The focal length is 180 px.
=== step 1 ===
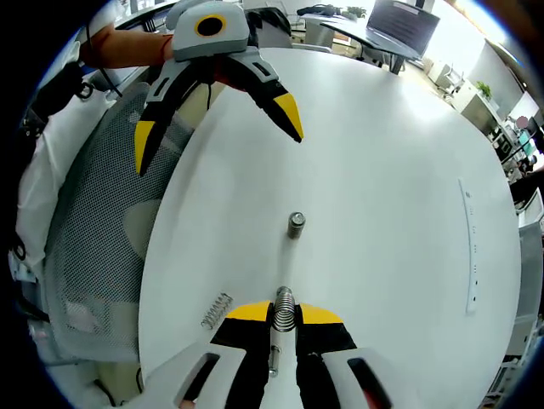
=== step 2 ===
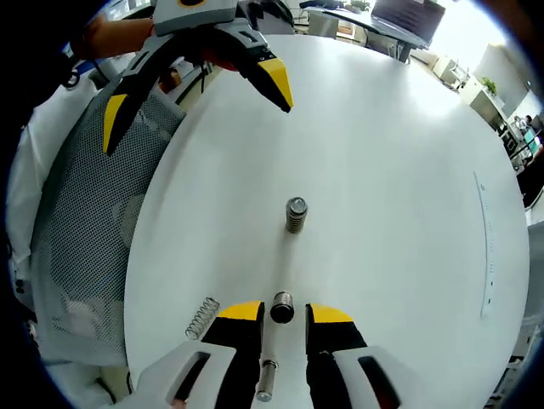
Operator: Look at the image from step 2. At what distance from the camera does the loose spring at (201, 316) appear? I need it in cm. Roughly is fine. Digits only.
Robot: 15
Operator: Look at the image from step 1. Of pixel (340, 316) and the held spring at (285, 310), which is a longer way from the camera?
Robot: pixel (340, 316)
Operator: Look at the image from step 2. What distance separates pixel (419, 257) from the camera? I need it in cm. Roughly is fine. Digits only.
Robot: 16
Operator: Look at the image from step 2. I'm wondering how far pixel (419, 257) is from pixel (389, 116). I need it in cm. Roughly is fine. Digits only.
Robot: 23
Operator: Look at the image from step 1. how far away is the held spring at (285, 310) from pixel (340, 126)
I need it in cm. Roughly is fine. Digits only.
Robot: 30
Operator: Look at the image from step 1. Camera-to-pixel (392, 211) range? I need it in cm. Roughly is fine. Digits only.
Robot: 23
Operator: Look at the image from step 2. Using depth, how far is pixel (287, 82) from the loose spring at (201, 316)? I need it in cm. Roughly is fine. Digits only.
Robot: 23
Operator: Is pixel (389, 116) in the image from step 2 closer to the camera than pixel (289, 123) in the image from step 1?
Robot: Nope
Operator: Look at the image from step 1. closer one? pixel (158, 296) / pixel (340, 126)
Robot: pixel (158, 296)
